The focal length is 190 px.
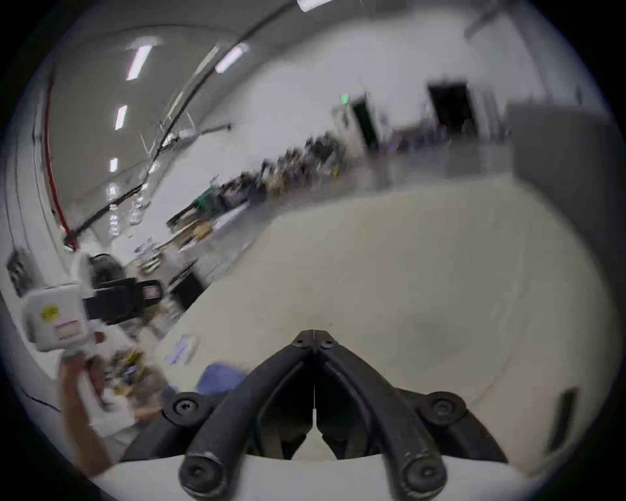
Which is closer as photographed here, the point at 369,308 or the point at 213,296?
the point at 369,308

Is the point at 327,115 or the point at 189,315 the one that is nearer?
the point at 189,315

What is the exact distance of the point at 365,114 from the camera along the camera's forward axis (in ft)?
17.189

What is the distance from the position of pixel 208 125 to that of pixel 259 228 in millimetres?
8548

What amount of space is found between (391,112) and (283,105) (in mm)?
4152

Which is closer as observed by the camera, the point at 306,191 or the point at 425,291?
the point at 425,291

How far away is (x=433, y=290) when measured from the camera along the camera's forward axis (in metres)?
0.467

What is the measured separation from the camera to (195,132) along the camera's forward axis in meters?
4.707

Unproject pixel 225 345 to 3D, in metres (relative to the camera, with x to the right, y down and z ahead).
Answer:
(-0.327, 0.356, 0.589)

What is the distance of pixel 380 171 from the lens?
3.869 metres

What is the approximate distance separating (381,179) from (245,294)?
3373 millimetres

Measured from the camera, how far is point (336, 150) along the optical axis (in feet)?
15.284

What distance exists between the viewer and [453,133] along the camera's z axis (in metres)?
4.508

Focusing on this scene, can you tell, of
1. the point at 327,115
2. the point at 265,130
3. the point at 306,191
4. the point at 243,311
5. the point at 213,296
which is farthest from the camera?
the point at 265,130

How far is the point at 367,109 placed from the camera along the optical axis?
5.103 meters

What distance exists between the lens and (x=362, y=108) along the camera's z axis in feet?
16.808

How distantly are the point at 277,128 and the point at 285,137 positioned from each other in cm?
55.4

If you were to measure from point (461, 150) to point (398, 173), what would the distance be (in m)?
2.479

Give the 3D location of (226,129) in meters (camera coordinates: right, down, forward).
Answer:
(-4.275, -5.992, 7.206)

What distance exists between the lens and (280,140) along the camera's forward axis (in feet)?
22.605

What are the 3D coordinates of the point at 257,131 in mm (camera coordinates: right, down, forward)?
(-2474, -5306, 6935)

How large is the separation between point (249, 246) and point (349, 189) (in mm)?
2702

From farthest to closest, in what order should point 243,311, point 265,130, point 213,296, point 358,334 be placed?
point 265,130 → point 213,296 → point 243,311 → point 358,334
